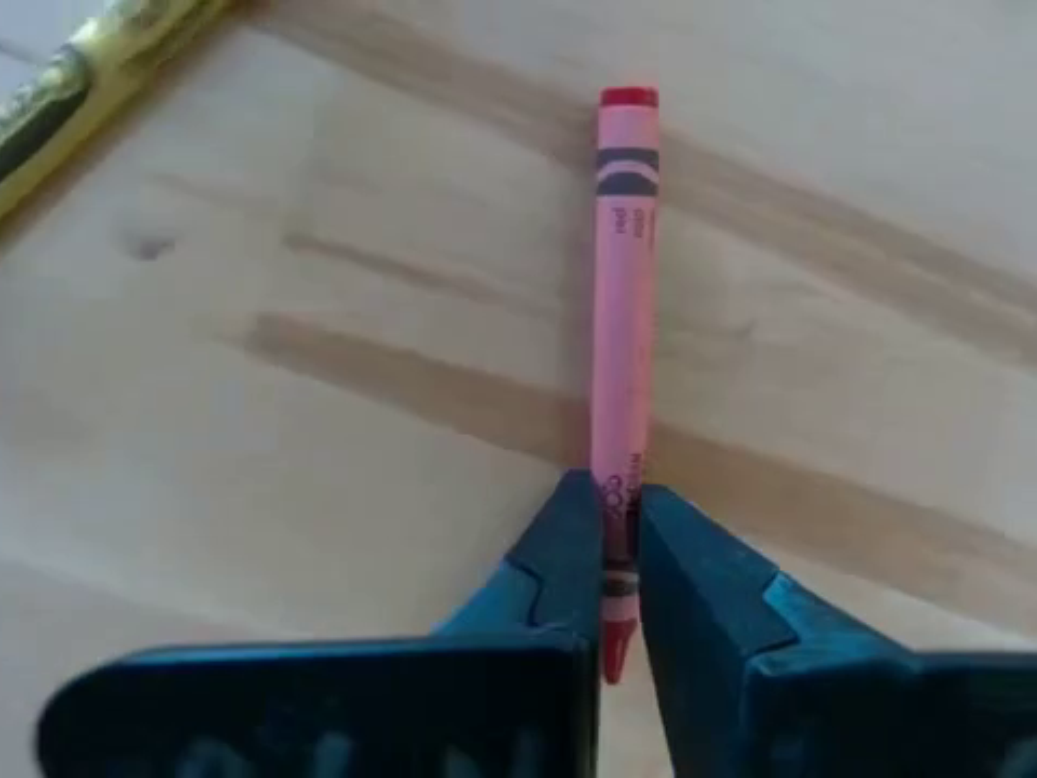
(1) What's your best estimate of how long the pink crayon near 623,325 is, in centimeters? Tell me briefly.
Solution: Around 9.2 cm long.
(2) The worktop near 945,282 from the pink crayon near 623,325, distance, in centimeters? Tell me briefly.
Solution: ~5.5 cm
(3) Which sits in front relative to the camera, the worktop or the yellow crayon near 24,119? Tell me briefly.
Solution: The yellow crayon.
